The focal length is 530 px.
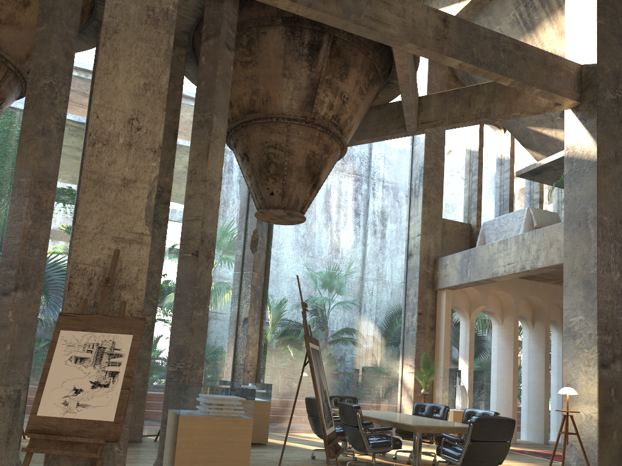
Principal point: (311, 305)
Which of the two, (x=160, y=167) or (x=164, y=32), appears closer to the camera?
(x=164, y=32)

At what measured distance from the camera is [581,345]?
7807 millimetres

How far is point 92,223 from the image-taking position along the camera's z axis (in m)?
4.58

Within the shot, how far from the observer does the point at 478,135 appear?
12940 mm

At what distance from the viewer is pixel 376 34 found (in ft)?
23.0

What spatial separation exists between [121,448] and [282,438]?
576 cm

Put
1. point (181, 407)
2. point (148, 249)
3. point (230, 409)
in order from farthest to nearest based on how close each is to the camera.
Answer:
point (181, 407) > point (230, 409) > point (148, 249)

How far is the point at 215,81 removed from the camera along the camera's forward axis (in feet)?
21.8

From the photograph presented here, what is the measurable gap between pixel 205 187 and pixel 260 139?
73.9 inches

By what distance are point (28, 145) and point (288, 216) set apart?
3771 millimetres

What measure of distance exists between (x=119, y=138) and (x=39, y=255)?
190 cm

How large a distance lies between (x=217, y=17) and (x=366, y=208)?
163ft

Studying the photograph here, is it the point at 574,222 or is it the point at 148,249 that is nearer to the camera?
the point at 148,249

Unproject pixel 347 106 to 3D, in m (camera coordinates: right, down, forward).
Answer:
(0.56, -3.02, 8.11)

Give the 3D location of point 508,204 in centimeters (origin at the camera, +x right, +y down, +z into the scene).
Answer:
(484, -248, 1312)

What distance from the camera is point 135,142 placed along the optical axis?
4785 millimetres

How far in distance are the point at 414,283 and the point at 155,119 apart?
8276 mm

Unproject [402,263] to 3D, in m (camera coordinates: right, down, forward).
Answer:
(9.81, -4.45, 57.28)

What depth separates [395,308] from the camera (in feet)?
174

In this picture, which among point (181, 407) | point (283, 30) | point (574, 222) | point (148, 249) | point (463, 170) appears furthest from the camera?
point (463, 170)

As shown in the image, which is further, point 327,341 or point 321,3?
point 327,341

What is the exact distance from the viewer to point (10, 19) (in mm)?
6554

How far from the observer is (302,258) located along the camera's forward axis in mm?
52913
